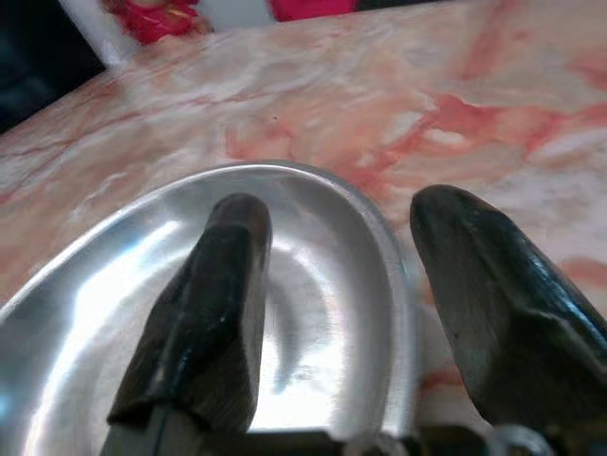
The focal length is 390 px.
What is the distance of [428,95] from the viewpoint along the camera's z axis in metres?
0.26

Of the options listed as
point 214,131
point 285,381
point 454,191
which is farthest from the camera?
point 214,131

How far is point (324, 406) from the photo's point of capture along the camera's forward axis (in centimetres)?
13.1

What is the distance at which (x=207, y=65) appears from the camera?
1.735ft

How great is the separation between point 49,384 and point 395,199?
0.18 m

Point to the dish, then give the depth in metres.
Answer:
(114,313), 0.198 metres

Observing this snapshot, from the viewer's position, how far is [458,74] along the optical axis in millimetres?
270

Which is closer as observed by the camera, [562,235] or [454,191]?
[454,191]

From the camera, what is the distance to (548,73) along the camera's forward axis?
0.23 meters

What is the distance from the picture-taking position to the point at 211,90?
43.9 centimetres

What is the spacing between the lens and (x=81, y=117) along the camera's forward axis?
1.873 ft

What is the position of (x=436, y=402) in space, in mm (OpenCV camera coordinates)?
(42, 55, 118)

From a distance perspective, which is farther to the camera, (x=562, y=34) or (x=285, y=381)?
(x=562, y=34)

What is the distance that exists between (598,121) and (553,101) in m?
0.03

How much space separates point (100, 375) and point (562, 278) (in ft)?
0.62

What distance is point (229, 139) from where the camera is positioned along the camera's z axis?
0.33m

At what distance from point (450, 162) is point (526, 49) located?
0.13 meters

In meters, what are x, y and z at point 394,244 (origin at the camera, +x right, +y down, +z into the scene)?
(0.032, 0.007, 0.134)
